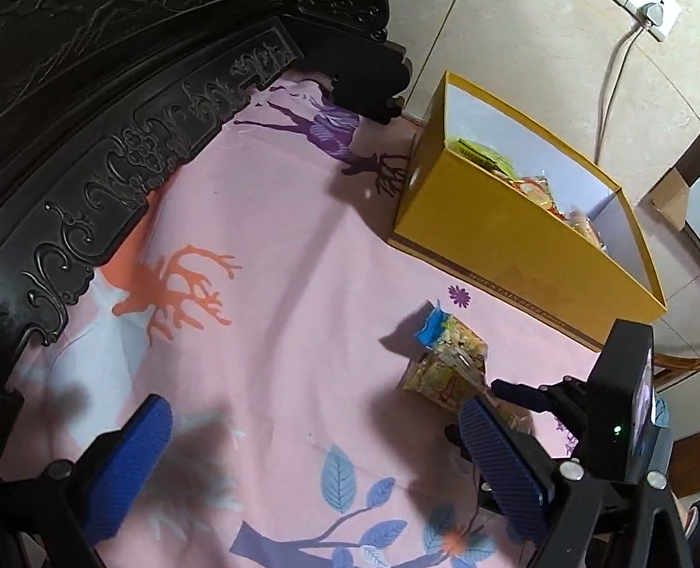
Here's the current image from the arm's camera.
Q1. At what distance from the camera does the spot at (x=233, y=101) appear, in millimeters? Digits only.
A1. 295

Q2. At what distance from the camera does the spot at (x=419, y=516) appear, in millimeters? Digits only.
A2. 218

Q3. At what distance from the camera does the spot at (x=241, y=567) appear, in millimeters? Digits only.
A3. 150

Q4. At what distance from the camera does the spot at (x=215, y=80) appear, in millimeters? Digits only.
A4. 274

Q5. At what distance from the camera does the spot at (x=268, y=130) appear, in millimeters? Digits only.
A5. 388

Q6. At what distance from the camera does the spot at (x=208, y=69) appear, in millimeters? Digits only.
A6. 266

